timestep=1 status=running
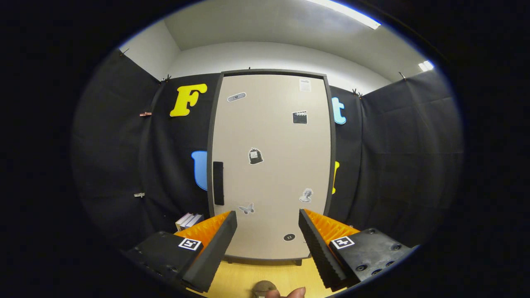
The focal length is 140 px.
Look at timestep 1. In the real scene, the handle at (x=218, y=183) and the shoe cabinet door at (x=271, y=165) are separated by 17 cm, point to point.
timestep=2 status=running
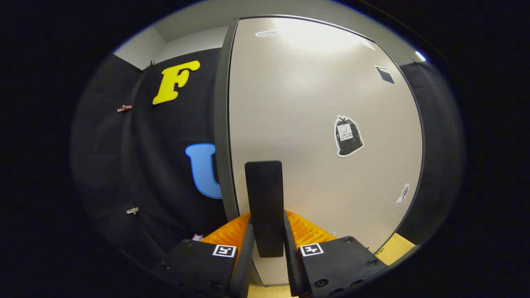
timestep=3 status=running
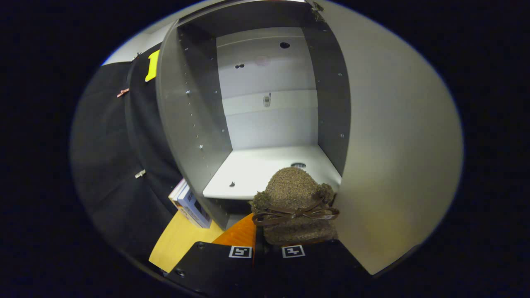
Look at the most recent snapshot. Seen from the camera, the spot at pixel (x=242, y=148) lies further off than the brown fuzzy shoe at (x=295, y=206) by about 43 cm.
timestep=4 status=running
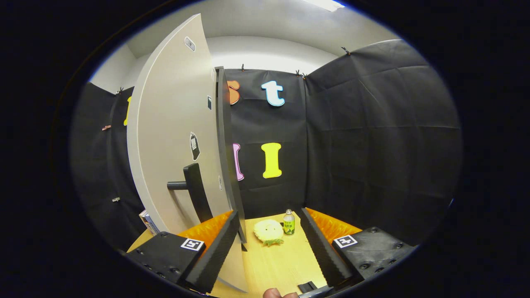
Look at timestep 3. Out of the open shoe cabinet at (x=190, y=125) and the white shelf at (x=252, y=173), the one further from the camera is the white shelf.
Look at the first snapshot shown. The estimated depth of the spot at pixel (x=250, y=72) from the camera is 40 cm.
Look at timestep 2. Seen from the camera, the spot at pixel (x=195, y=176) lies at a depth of 55 cm.
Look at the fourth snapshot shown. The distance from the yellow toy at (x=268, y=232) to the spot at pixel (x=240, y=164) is 56 cm.
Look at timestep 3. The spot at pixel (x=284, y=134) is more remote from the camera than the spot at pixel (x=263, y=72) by 11 cm.
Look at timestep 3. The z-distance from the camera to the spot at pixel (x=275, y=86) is 41 cm.
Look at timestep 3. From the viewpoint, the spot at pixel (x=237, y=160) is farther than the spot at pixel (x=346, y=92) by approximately 24 cm.
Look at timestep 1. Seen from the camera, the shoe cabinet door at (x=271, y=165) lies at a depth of 38 cm.
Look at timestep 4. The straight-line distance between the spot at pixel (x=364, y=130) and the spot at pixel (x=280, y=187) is 77 cm.
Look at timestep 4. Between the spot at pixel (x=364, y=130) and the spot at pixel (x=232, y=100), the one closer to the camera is the spot at pixel (x=364, y=130).
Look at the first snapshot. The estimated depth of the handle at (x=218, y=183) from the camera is 38 cm.
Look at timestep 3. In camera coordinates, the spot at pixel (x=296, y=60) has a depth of 35 cm.
